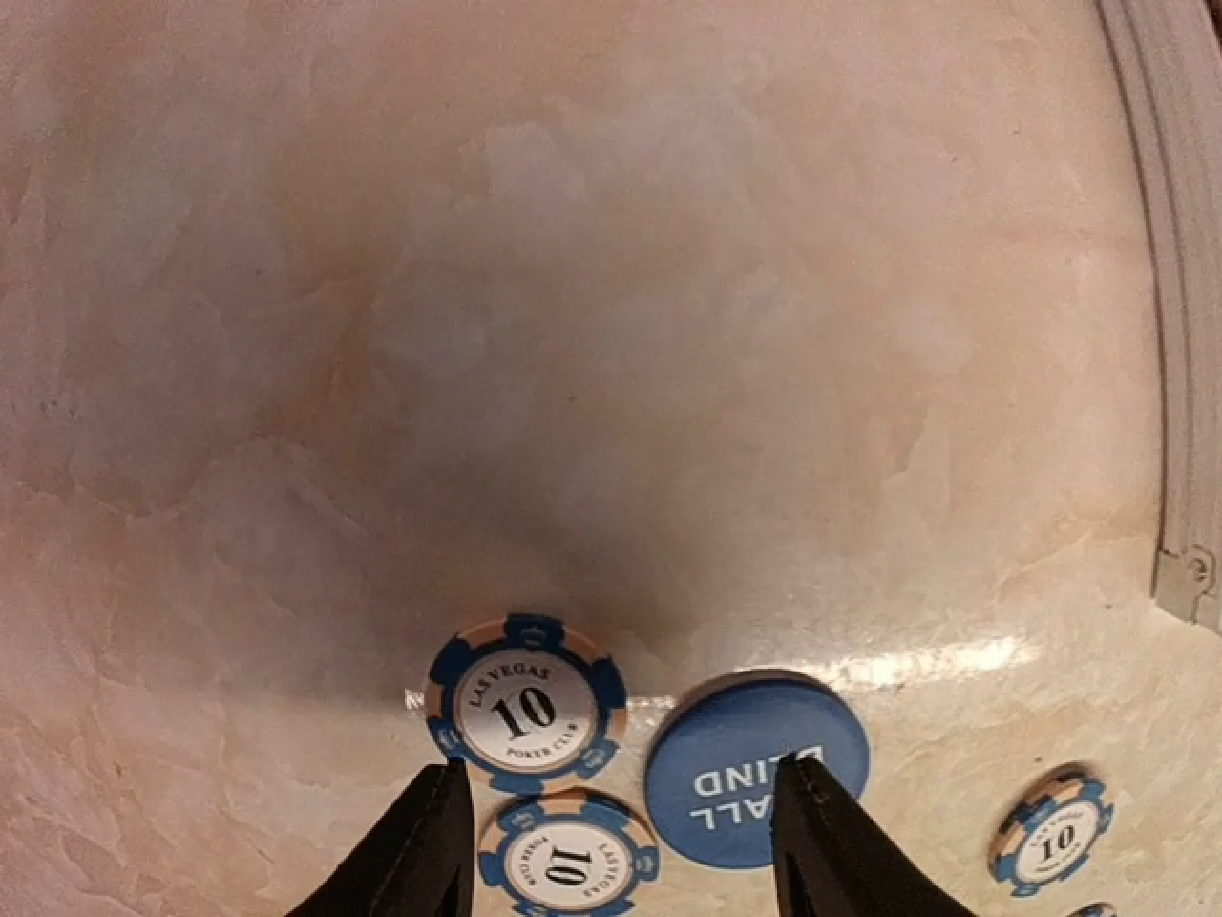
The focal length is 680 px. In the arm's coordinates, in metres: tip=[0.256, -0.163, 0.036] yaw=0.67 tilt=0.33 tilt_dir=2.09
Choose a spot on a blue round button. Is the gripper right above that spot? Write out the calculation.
Blue round button: at (711, 772)
Spot straight below the gripper: (610, 701)
Offset right in the picture: about 0.020 m
Offset up in the picture: about -0.018 m
Picture right, in the arm's axes = (cos(yaw), sin(yaw)) = (cos(0.67), sin(0.67)) = (0.784, 0.621)
Picture up, in the arm's axes = (-sin(yaw), cos(yaw)) = (-0.621, 0.784)
Move = offset right * picture right + offset up * picture up = 0.020 * (0.784, 0.621) + (-0.018) * (-0.621, 0.784) = (0.027, -0.002) m
New position = tip + move = (0.256, -0.163) + (0.027, -0.002) = (0.283, -0.165) m
Distance to move = sqrt(0.027^2 + (-0.002)^2) = 0.027 m
Lined up (within 0.02 m)? 0.027 >= 0.02, so no
